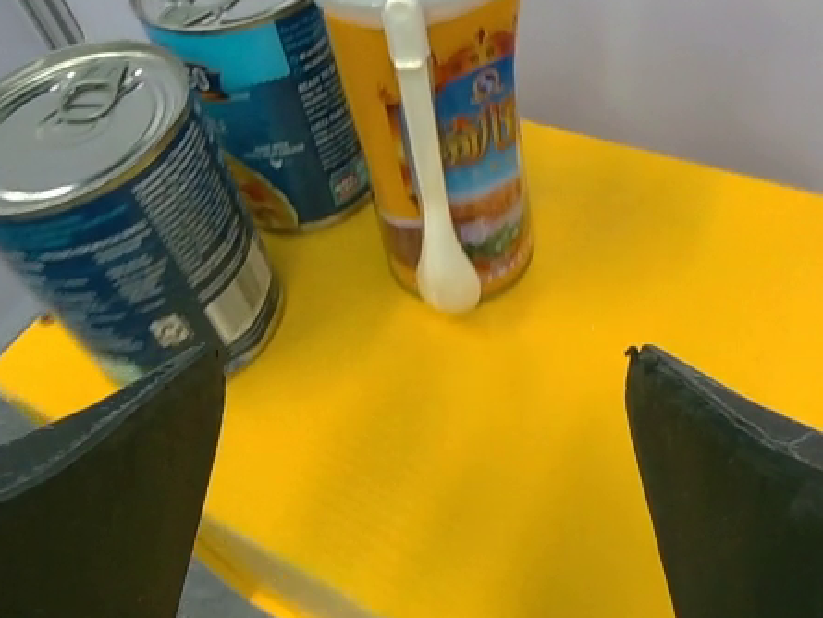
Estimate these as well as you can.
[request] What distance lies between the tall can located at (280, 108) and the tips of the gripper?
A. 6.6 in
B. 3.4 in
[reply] A.
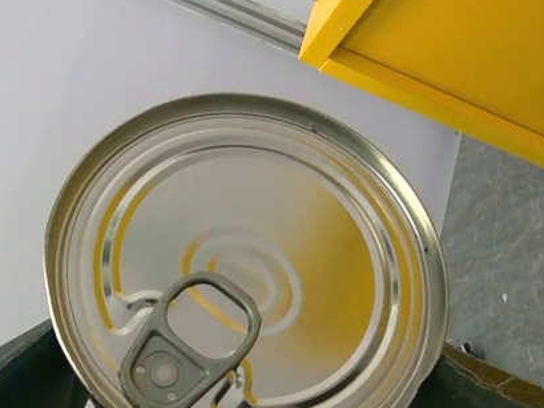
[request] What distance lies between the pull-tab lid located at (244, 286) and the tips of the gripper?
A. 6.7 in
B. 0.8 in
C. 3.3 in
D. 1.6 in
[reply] D.
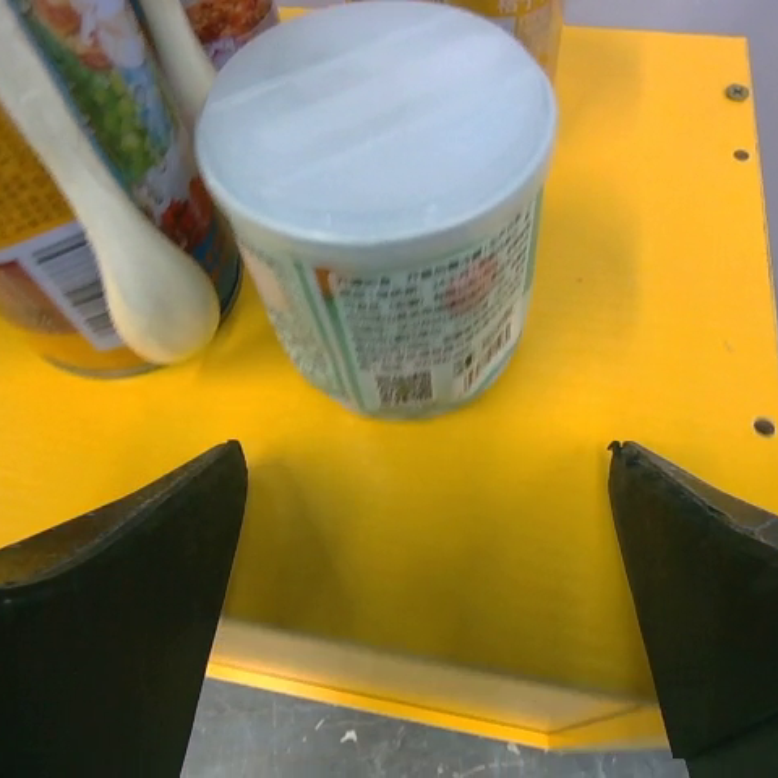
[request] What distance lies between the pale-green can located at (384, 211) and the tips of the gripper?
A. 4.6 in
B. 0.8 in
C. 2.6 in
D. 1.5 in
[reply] C.
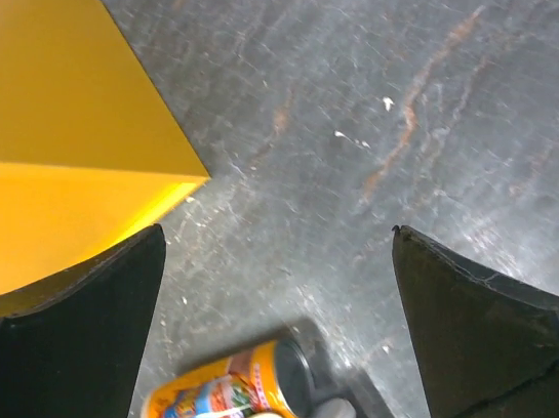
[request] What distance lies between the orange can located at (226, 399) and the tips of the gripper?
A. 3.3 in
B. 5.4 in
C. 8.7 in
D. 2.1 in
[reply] C.
